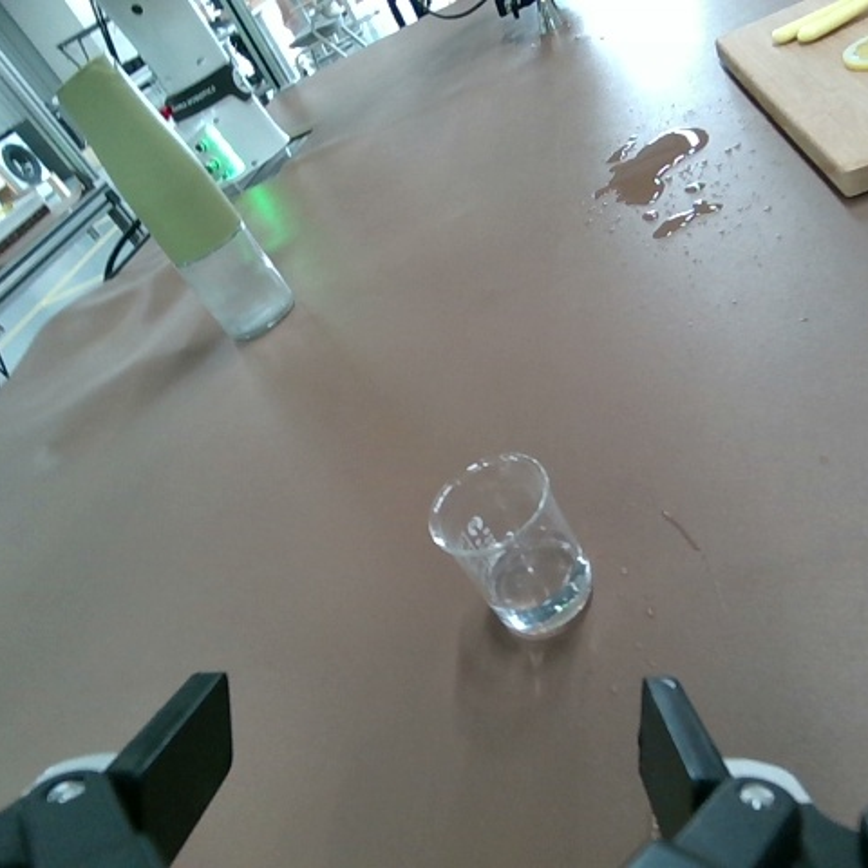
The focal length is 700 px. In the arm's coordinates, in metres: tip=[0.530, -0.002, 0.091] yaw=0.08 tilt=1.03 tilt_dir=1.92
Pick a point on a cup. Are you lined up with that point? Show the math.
Cup: at (501, 559)
Going straight down, the gripper lands at: (582, 833)
Error right in the picture ≈ -0.003 m
Error up in the picture ≈ 0.076 m
Picture right, in the arm's axes = (cos(yaw), sin(yaw)) = (cos(0.08), sin(0.08)) = (0.997, 0.080)
Picture up, in the arm's axes = (-sin(yaw), cos(yaw)) = (-0.080, 0.997)
Move = error right × picture right + error up × picture up = -0.003 × (0.997, 0.080) + 0.076 × (-0.080, 0.997) = (-0.009, 0.076) m
Goal = tip + move = (0.530, -0.002) + (-0.009, 0.076) = (0.521, 0.074) m
Distance to move = √((-0.009)² + 0.076²) = 0.077 m
Lined up (within 0.02 m)? 0.077 ≥ 0.02, so no
